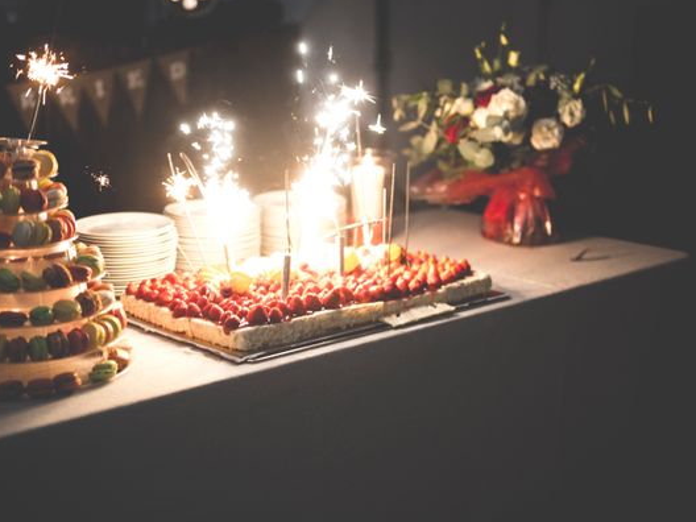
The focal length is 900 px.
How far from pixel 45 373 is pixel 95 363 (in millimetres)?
91

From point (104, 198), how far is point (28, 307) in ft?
3.34

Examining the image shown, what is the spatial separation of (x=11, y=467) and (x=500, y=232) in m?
1.66

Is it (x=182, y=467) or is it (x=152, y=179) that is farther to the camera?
(x=152, y=179)

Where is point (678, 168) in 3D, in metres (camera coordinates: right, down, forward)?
(1.49, -0.42, 4.09)

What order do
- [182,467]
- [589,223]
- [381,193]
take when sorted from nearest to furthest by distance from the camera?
[182,467] → [381,193] → [589,223]

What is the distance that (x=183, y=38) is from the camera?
3.65m

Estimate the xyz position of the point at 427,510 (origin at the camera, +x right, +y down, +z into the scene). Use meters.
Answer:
(0.17, 0.55, 1.98)

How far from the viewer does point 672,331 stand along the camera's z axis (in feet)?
8.37

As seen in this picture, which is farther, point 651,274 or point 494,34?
point 494,34

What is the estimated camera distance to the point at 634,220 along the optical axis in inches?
161

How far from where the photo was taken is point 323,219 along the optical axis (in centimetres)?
230

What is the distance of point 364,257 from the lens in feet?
7.06

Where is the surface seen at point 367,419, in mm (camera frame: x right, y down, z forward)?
(38, 319, 1810)

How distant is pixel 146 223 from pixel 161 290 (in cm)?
28

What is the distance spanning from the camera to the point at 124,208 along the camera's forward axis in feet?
8.74

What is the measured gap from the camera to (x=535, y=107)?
8.19 feet

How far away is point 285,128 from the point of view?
3126 mm

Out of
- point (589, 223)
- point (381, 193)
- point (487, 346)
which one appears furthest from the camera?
point (589, 223)

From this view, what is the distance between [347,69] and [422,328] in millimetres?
3795

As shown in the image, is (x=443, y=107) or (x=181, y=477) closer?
(x=181, y=477)

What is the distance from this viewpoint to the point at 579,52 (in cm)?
478

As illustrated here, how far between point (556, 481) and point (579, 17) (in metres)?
3.14
